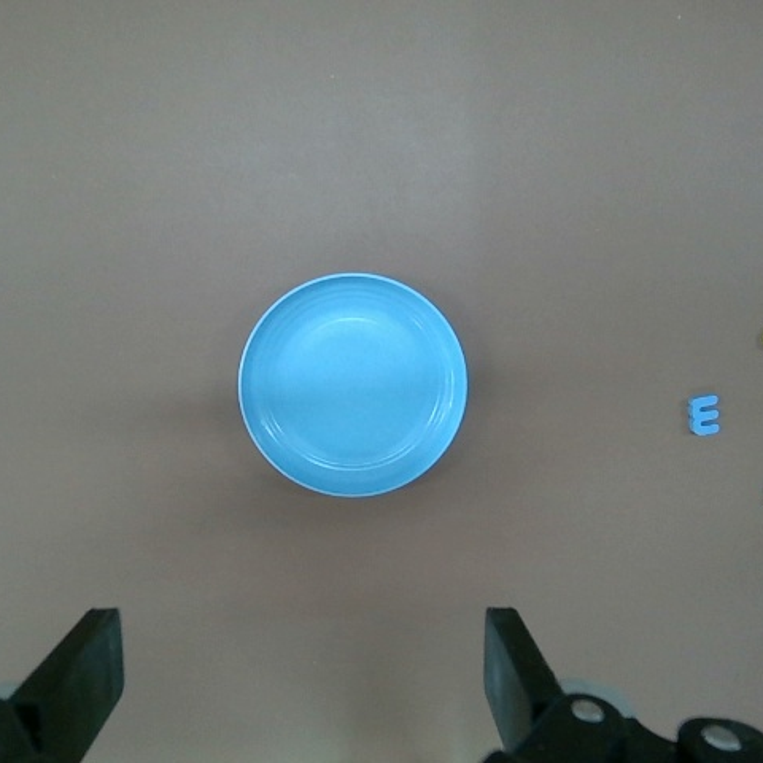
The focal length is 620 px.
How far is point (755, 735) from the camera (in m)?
0.095
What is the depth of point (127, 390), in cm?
55.6
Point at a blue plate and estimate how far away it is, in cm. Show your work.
Position in the image: (355, 364)
Opposite edges: (239, 385), (466, 385)
Apparent size = 466 - 239 = 227 px
Physical size ≈ 19.7 cm
Depth = focal length · physical size / apparent size = 620 · 19.7 / 227 = 53.8 cm
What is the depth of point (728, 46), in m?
0.503
